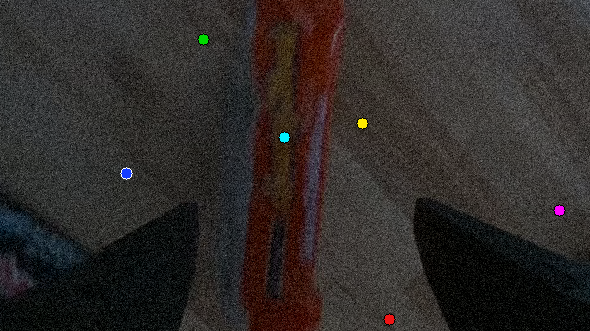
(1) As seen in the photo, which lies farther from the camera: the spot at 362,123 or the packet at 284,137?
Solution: spot at 362,123
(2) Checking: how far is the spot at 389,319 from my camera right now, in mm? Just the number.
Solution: 249
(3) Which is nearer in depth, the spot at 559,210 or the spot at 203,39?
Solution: spot at 203,39
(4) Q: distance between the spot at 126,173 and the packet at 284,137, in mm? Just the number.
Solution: 137
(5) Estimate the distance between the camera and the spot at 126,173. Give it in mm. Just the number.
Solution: 220
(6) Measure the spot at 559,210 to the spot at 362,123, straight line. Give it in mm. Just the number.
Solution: 138
